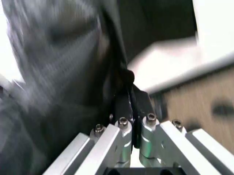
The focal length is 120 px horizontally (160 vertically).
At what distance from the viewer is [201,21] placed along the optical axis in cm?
39.9

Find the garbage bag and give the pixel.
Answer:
[54, 65]
